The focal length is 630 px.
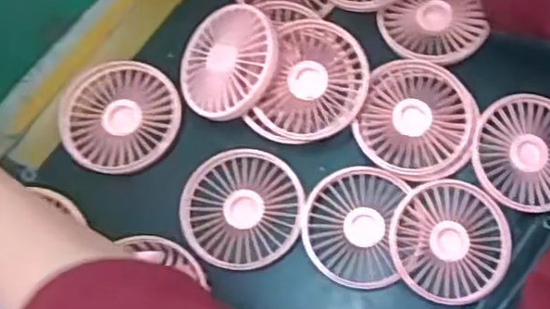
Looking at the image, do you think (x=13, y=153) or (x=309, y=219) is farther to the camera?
(x=13, y=153)

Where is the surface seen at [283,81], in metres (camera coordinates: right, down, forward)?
(0.008, -0.054, 0.477)

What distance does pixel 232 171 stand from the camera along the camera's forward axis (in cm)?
48.2

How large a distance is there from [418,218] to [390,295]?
6.1cm

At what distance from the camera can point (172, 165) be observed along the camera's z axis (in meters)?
0.492

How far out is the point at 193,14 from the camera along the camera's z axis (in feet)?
1.711

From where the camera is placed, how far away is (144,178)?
0.493 meters

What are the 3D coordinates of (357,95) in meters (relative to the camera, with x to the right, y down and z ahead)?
(0.061, -0.043, 0.457)

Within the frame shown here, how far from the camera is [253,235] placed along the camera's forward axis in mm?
462

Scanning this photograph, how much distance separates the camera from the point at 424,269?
1.388ft

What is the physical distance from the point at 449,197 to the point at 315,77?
133 millimetres

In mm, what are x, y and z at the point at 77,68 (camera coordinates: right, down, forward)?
(-149, -65, 528)

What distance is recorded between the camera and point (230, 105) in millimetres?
467

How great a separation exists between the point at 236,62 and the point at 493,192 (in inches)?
8.19

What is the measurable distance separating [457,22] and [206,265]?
268mm

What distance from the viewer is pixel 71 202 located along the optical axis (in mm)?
490

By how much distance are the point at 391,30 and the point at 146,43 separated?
191mm

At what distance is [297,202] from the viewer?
0.463 meters

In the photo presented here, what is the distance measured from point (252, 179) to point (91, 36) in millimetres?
176

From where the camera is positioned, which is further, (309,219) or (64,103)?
(64,103)

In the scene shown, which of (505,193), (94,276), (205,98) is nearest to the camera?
(94,276)

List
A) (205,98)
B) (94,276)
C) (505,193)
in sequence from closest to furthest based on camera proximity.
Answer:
(94,276)
(505,193)
(205,98)

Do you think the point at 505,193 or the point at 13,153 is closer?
the point at 505,193
